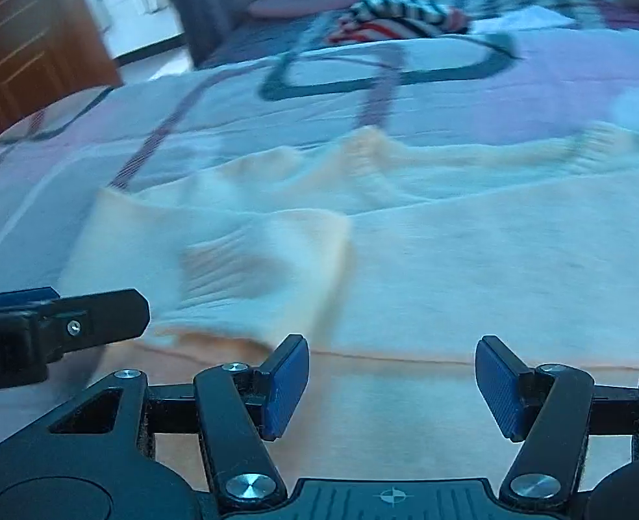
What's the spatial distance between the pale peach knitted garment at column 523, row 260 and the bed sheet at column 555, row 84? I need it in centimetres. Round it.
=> 20 centimetres.
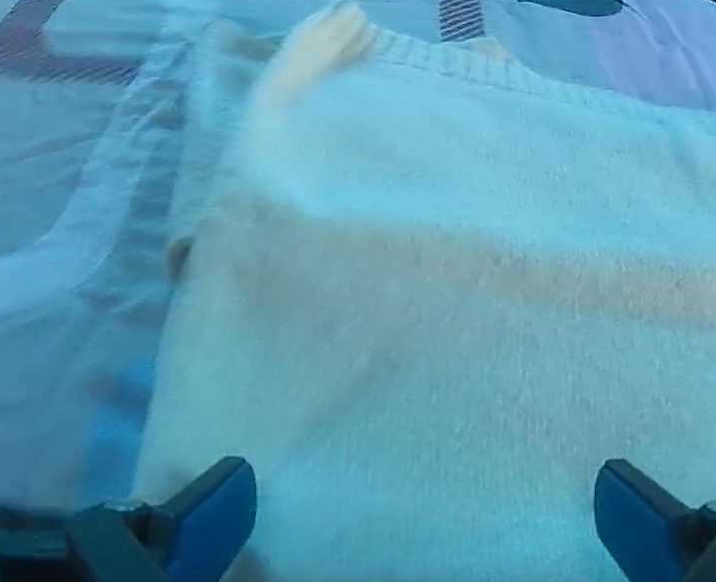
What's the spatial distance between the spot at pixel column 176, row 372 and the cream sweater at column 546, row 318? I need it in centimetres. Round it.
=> 12 centimetres.
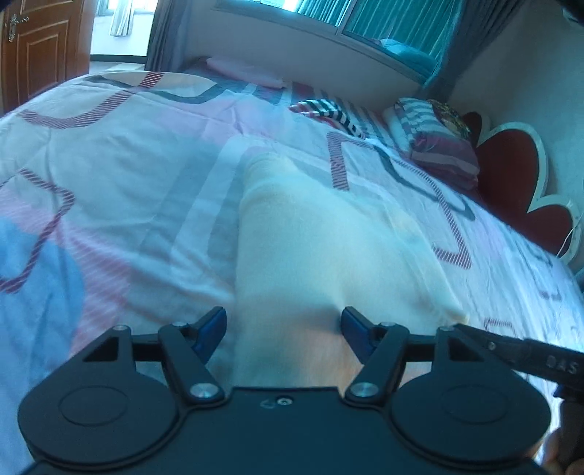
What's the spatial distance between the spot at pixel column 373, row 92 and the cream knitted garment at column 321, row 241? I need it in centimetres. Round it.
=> 194 centimetres.
